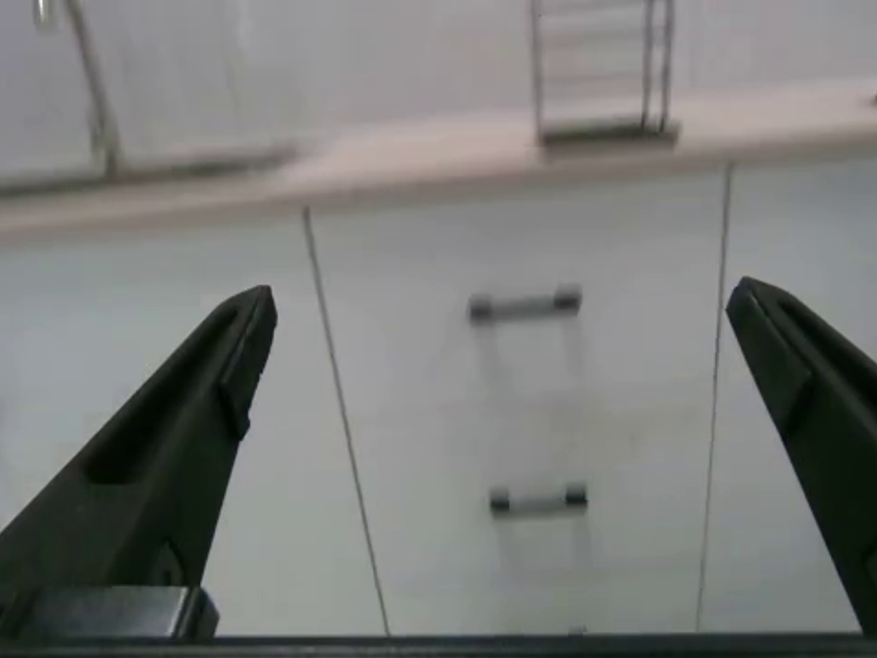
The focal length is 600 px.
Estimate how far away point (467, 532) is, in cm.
66.0
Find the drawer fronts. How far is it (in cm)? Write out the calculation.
Pixel: (519, 423)
Opposite edges: (370, 520), (704, 496)
Apparent size = sqrt((704 - 370)**2 + (520 - 496)**2) = 335 px
Physical size ~ 36.7 cm
Depth = focal length * physical size / apparent size = 600 * 36.7 / 335 = 65.7 cm
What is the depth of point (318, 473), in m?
0.623
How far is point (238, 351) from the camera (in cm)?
10.9
